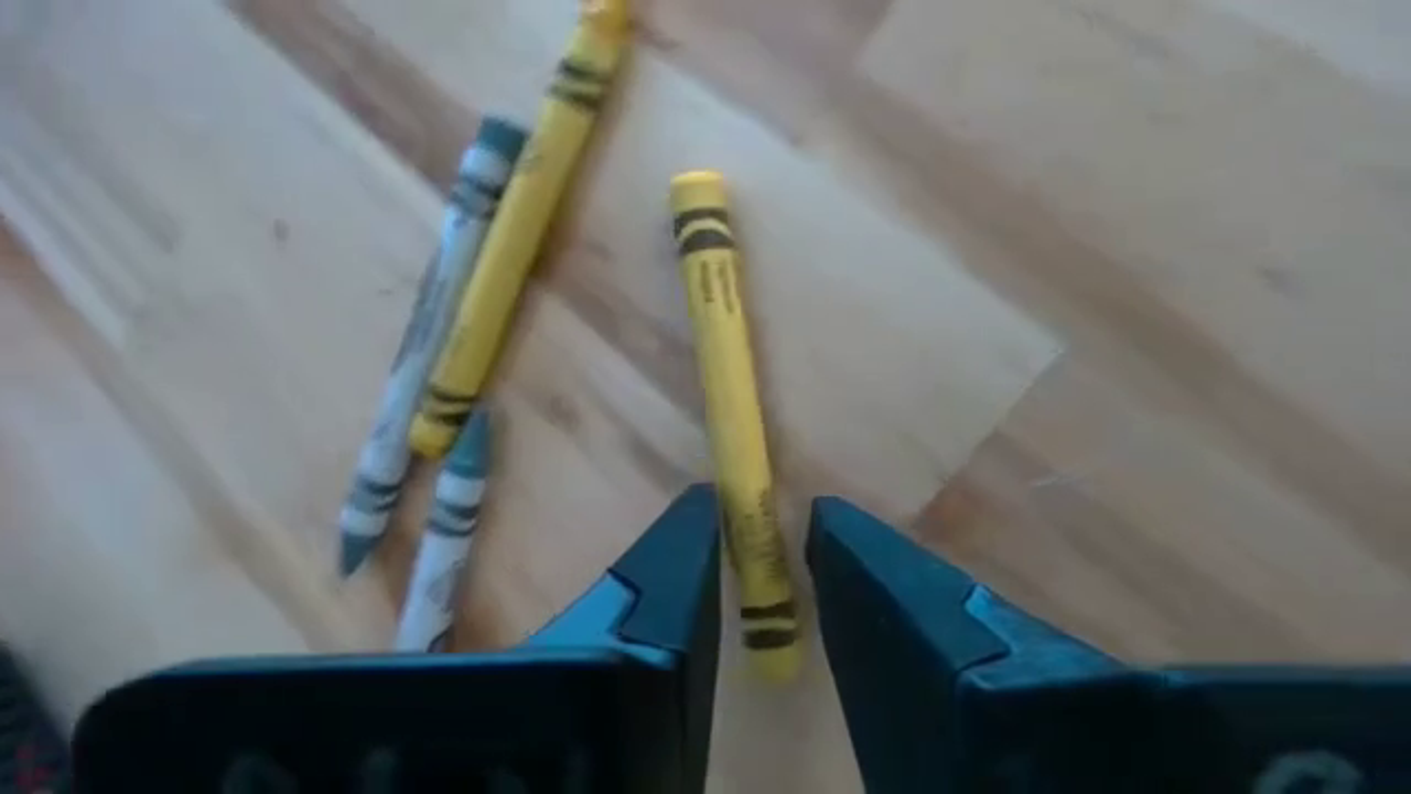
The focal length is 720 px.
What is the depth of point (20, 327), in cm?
16.8
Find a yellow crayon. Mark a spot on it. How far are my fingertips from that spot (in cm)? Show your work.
Where the fingertips would meet: at (788, 520), depth ≈ 10.9 cm
Yellow crayon: at (728, 378), depth ≈ 10.5 cm
Forward = object depth − fingertip depth = 10.5 − 10.9 = -0.4 cm
Right of the fingertips ≈ -0.9 cm
Down from the fingertips ≈ -2.2 cm
Straight-line distance = √(forward² + right² + down²) = √((-0.4)² + (-0.9)² + (-2.2)²) = 2.4 cm
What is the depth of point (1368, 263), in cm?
8.2
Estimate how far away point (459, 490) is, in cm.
12.3
